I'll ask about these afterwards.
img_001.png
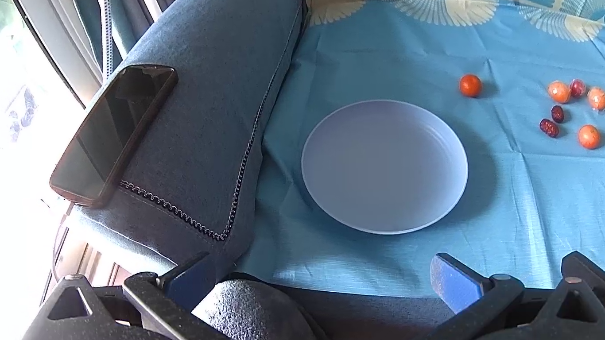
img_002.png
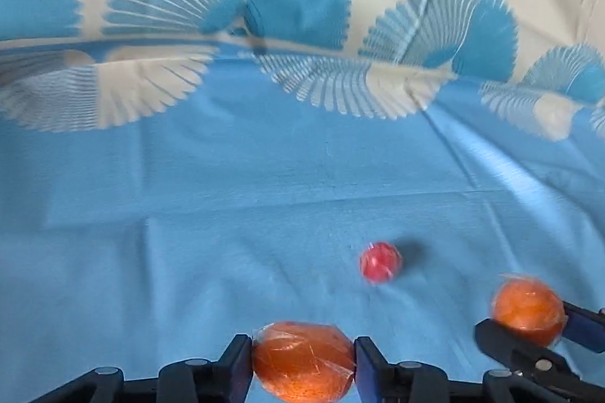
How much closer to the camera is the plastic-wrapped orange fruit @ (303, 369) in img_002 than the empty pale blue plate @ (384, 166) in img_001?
26.9 centimetres
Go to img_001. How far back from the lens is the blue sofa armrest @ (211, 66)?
~34.3 centimetres
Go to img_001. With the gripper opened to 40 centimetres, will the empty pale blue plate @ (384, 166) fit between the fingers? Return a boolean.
true
